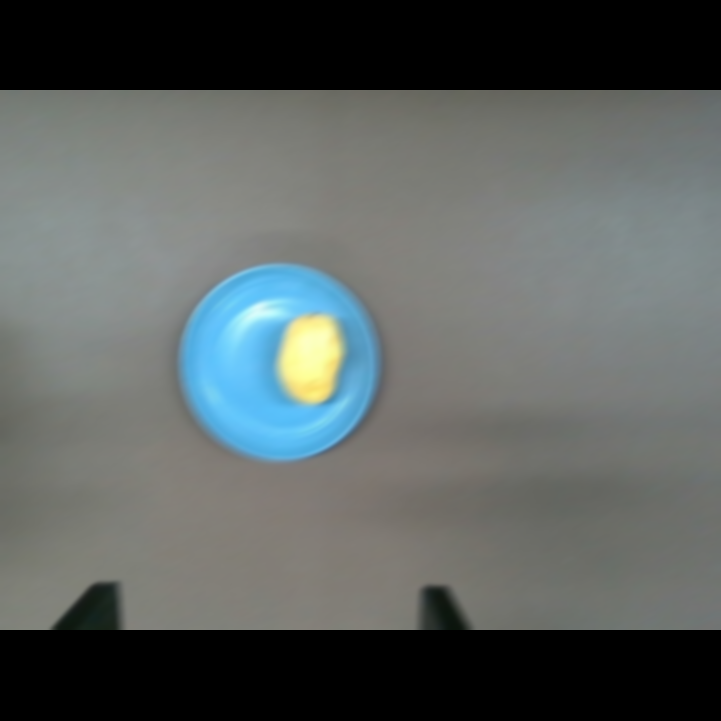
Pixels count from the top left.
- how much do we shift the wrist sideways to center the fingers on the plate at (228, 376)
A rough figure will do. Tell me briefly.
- Roughly 7 cm to the left.
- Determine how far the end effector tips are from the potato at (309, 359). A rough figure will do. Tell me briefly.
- Approximately 34 cm.
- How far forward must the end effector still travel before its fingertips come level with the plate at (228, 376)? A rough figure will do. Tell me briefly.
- Approximately 38 cm.
